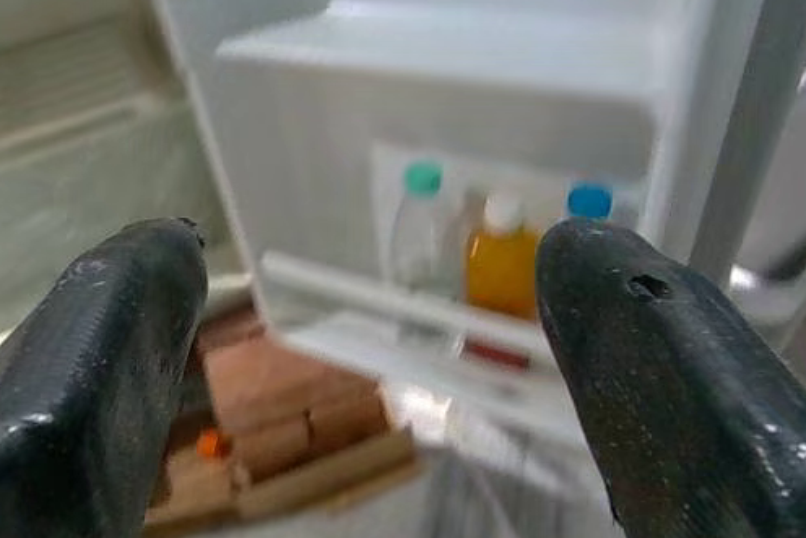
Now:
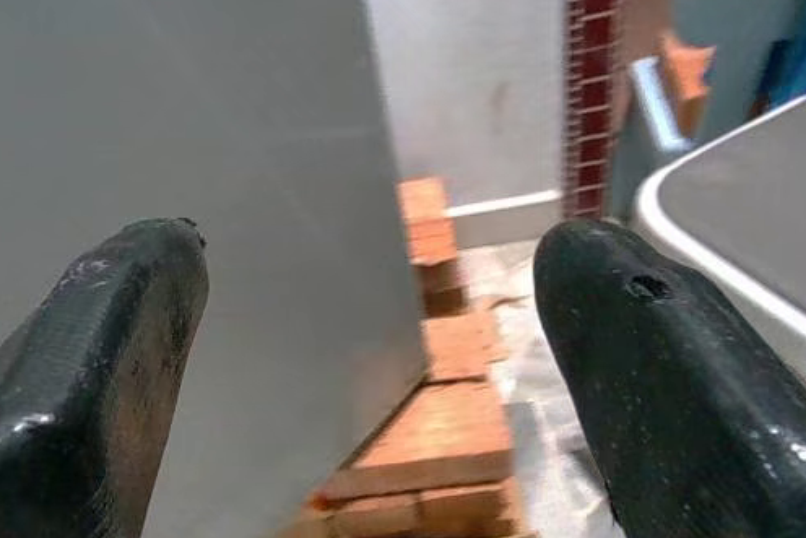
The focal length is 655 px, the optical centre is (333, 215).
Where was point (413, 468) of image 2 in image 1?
[302, 389]
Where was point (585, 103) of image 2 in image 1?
hidden
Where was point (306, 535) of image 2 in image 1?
[207, 482]
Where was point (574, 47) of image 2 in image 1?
hidden
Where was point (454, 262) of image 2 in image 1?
hidden
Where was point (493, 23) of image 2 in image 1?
hidden
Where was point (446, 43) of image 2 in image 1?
hidden
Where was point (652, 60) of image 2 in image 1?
hidden
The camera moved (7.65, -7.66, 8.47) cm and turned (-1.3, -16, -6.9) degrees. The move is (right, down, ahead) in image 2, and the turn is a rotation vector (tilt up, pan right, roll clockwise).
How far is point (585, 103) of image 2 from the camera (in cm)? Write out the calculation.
In image 1: hidden, so can't triangulate
Estimated depth ≈ 102.3 cm
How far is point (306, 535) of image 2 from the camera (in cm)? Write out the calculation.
In image 1: (207, 482)
Lens distortion: small
Without the rotation = (207, 482) rotated by (1.3, 16, 6.9) degrees = (362, 454)
Disparity in y = 454 - 535 = -81 px
Pixels from centre = 454 - 215 = 239 px
Depth = (focal length · move down - pixels from centre · move ahead) / disparity = (655 · (-7.66) - 239 · 8.47) / (-81) = (-5017.3 - 2024.33) / (-81) = -7041.63 / (-81) = 86.9 cm
